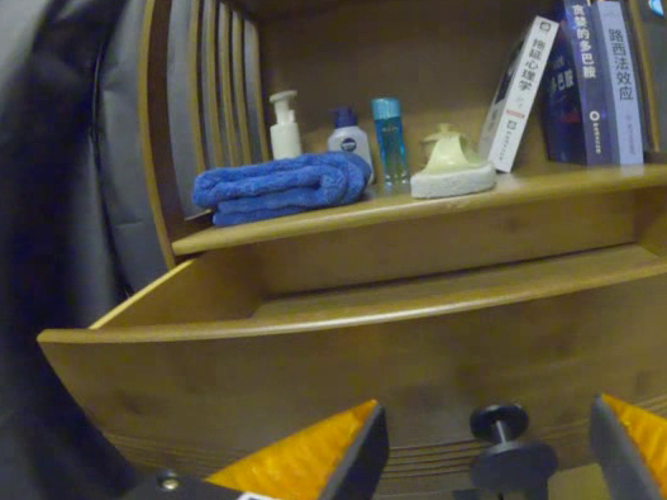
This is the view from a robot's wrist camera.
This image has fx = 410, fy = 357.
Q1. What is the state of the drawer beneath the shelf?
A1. The drawer is open.

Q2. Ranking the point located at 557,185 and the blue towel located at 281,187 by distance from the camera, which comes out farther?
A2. As for the point located at 557,185 and the blue towel located at 281,187, the farther away is the blue towel.

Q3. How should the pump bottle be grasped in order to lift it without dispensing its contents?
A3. By its body, avoiding the pump head

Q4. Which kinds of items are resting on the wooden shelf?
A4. Towel, bottles, brush and books

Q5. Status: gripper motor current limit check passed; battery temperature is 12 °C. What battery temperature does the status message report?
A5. The reported battery temperature is 12 °C.

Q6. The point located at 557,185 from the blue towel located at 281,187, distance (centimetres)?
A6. From the point located at 557,185 to the blue towel located at 281,187 it is 26.5 cm.

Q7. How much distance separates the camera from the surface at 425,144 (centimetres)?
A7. The surface at 425,144 is at a depth of 57.2 cm.

